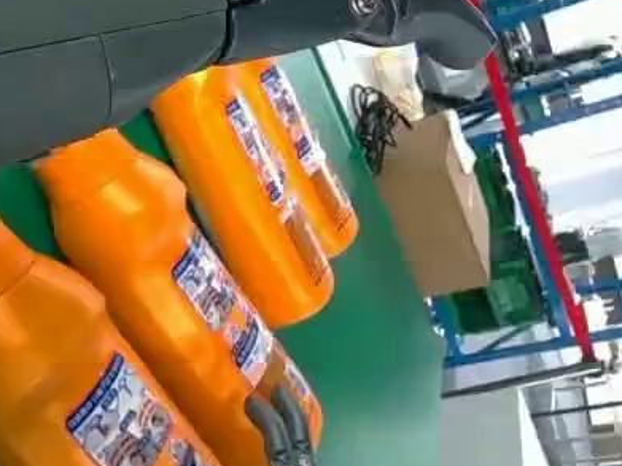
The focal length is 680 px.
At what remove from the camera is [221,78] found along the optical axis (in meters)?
0.49

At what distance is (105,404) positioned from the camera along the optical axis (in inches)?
12.64

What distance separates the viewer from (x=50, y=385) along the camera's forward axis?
29.8cm

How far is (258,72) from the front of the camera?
558 millimetres

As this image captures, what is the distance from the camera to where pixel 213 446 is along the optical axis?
0.42 meters
